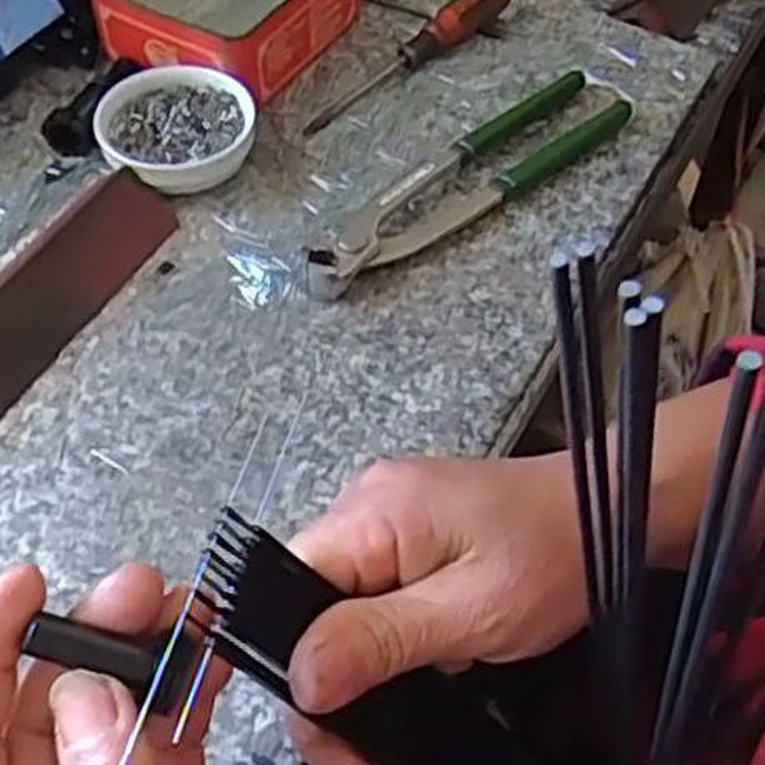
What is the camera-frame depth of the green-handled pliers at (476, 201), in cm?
46.8
